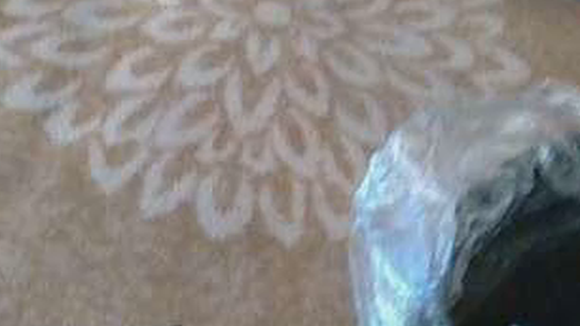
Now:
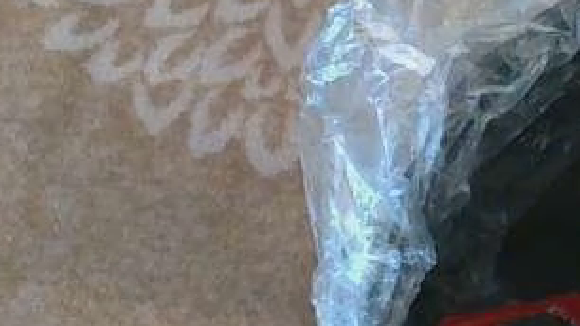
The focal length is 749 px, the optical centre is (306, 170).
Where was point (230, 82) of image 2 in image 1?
[185, 145]
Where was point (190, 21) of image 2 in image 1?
[150, 85]
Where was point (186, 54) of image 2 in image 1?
[144, 116]
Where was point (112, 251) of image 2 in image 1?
[55, 308]
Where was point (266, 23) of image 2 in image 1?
[225, 89]
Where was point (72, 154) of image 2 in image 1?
[23, 210]
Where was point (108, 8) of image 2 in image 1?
[71, 70]
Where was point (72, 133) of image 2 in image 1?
[25, 190]
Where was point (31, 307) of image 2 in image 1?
out of view
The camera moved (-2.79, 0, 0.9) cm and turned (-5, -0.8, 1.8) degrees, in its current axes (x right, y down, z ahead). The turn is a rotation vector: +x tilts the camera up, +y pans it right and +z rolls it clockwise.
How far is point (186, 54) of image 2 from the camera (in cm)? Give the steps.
Match in image 1: (144, 116)
Lens distortion: small
Without the rotation = (144, 116) rotated by (5, 0.8, -1.8) degrees = (151, 55)
Shift in x = 151 - 186 = -35 px
Pixels from centre = 151 - 306 = -155 px
Depth = (focal length × move right - pixels from centre × move ahead) / shift = (749 × (-2.79) - (-155) × 0.9) / (-35) = (-2089.71 - (-139.5)) / (-35) = -1950.21 / (-35) = 55.7 cm
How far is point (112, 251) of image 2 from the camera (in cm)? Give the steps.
Match in image 1: (55, 308)
Lens distortion: small
Without the rotation = (55, 308) rotated by (5, 0.8, -1.8) degrees = (73, 248)
Shift in x = 73 - 112 = -39 px
Pixels from centre = 73 - 306 = -233 px
Depth = (focal length × move right - pixels from centre × move ahead) / shift = (749 × (-2.79) - (-233) × 0.9) / (-39) = (-2089.71 - (-209.7)) / (-39) = -1880.01 / (-39) = 48.2 cm
